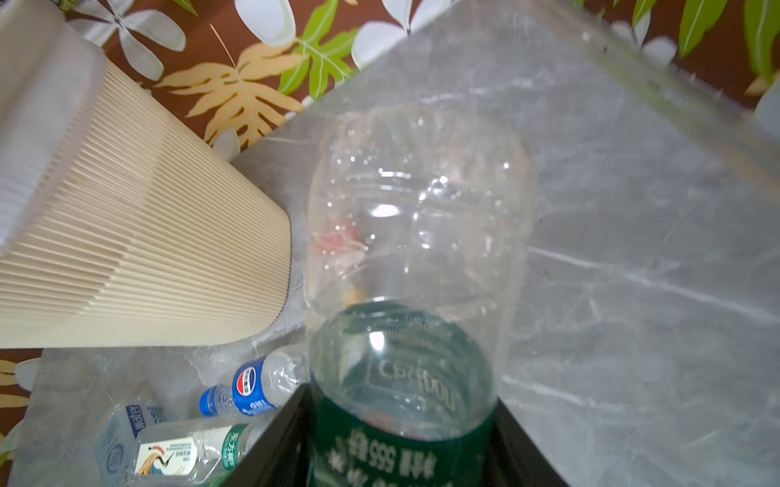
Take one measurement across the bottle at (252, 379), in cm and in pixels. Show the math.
Physical size ≈ 5.4 cm
Opposite edges: (245, 363), (267, 410)
Apparent size = √((267 - 245)² + (410 - 363)²) = 52 px
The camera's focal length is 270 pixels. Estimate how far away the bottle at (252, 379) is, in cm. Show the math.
Depth = focal length × physical size / apparent size = 270 × 5.4 / 52 = 28.0 cm
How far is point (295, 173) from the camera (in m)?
0.482
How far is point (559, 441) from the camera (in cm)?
23.4
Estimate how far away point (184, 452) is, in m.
0.295
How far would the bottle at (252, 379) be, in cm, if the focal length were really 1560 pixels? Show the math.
Depth = focal length × physical size / apparent size = 1560 × 5.4 / 52 = 162.0 cm
